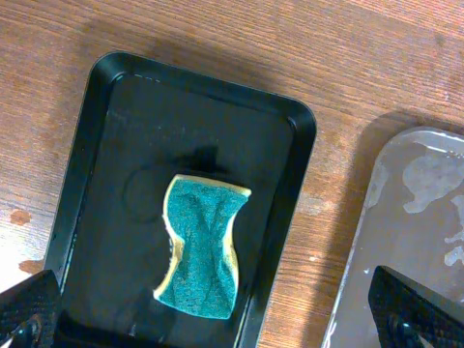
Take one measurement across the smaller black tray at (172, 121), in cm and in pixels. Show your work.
Physical size ≈ 19.2 cm
Edge pixels: (62, 191), (280, 251)
Size in pixels = √((280 - 62)² + (251 - 191)²) = 226 px
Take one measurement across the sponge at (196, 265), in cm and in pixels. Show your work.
Physical size ≈ 11.8 cm
Edge pixels: (190, 314), (209, 178)
Size in pixels = √((209 - 190)² + (314 - 178)²) = 137 px
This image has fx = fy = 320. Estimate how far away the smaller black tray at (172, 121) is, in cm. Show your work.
Distance = focal length · physical size / size in pixels = 320 · 19.2 / 226 = 27.2 cm
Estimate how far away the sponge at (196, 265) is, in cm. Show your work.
Distance = focal length · physical size / size in pixels = 320 · 11.8 / 137 = 27.6 cm
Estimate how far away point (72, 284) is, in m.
0.296
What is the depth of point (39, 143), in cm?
29.0
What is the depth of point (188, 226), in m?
0.264
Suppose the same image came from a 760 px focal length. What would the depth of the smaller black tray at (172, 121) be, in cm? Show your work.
Distance = focal length · physical size / size in pixels = 760 · 19.2 / 226 = 64.6 cm
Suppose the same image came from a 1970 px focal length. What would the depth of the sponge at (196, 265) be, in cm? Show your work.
Distance = focal length · physical size / size in pixels = 1970 · 11.8 / 137 = 169.7 cm
